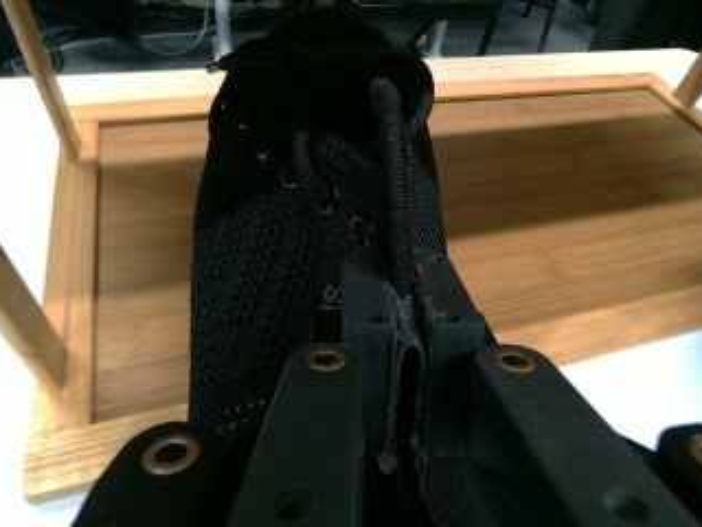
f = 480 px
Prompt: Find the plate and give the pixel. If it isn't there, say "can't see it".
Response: can't see it

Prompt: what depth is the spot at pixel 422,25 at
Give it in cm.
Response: The depth at the spot at pixel 422,25 is 127.8 centimetres.

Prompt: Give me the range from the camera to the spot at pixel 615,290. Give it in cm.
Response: The distance between the lens and the spot at pixel 615,290 is 24.7 centimetres.

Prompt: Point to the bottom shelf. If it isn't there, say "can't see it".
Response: 567,218

